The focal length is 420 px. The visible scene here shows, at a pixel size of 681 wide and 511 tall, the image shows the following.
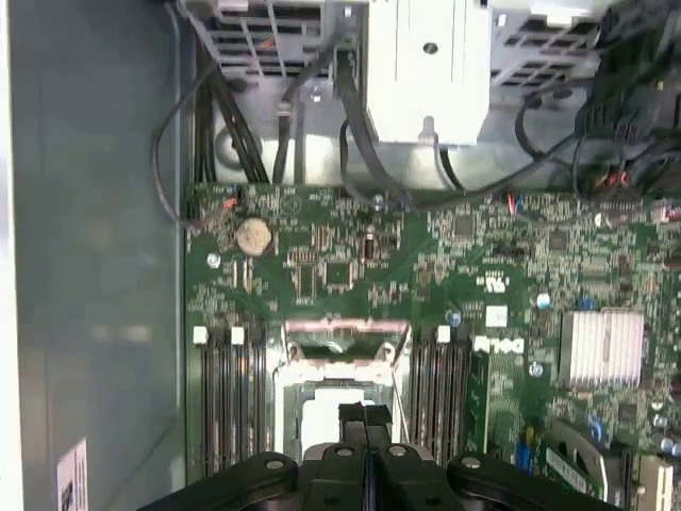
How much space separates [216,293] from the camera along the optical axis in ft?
0.816

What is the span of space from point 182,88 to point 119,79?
7.9cm

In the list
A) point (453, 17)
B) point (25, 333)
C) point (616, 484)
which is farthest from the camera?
point (616, 484)

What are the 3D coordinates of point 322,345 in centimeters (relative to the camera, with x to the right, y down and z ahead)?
(-1.0, 5.0, 25.1)

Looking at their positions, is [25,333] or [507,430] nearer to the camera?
[25,333]

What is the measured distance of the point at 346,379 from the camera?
0.824 ft

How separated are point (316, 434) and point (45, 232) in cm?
18.9

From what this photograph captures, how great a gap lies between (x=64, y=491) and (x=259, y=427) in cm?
12.8

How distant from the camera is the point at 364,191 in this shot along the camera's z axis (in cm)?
24.7

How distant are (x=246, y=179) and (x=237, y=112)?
0.039 metres

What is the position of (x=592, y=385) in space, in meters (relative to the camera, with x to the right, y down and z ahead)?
(0.156, 0.077, 0.257)

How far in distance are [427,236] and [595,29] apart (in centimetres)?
12.6

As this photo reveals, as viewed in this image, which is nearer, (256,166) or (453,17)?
(453,17)

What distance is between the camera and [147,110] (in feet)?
0.628

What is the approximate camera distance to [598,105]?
0.621 feet

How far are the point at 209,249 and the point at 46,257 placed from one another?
135mm

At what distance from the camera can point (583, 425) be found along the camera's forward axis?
0.867 feet

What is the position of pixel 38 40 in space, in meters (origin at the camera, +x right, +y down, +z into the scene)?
(-0.080, -0.058, 0.110)

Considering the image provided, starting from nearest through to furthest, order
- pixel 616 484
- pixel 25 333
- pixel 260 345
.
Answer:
pixel 25 333
pixel 616 484
pixel 260 345

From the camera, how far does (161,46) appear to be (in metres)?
0.209

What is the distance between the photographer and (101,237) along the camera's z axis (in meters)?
0.149

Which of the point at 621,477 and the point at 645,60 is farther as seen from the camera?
the point at 621,477

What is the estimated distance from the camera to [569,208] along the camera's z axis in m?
0.255
